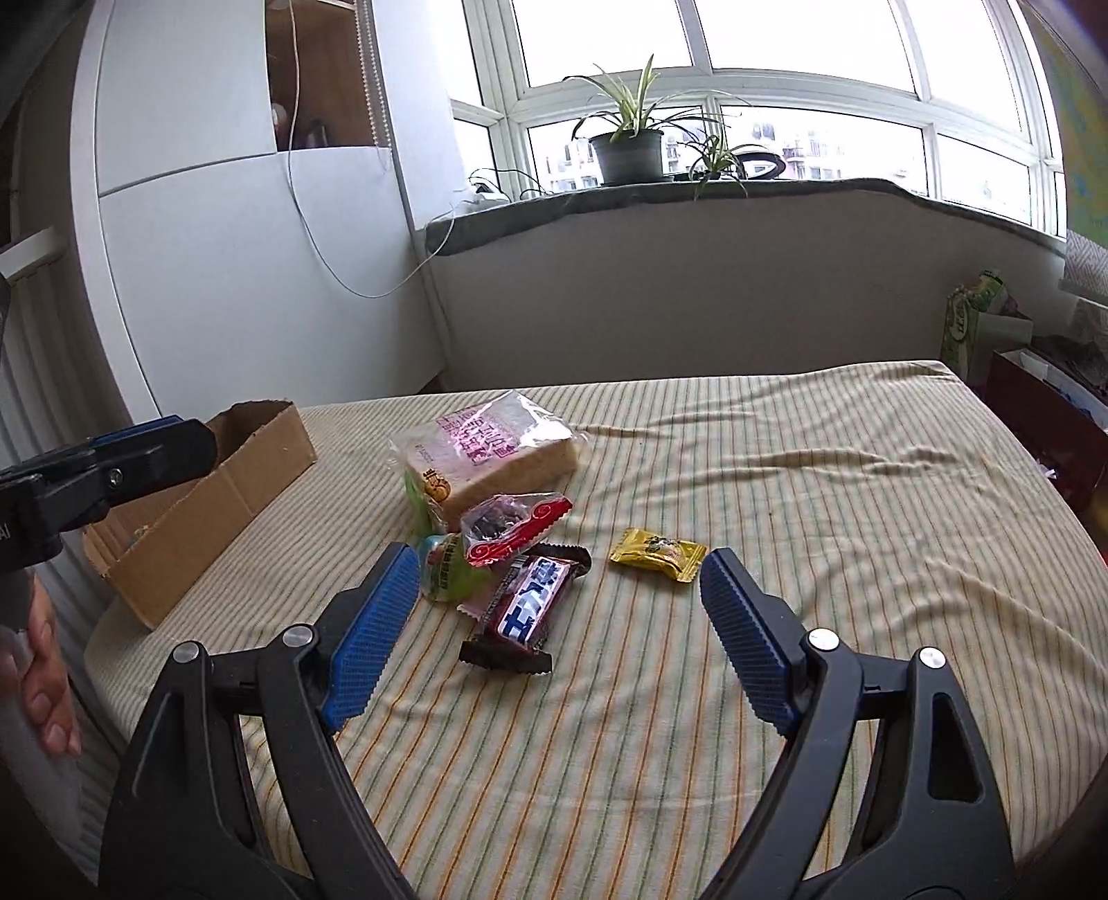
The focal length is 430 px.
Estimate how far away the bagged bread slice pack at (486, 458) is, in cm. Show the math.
Physical size ≈ 11.3 cm
Edge pixels: (407, 489), (569, 427)
Apparent size = √((569 - 407)² + (489 - 427)²) = 173 px
Distance = focal length · physical size / apparent size = 430 · 11.3 / 173 = 28.1 cm
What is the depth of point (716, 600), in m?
0.10
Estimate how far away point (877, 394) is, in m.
0.29
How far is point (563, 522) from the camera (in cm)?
24.7
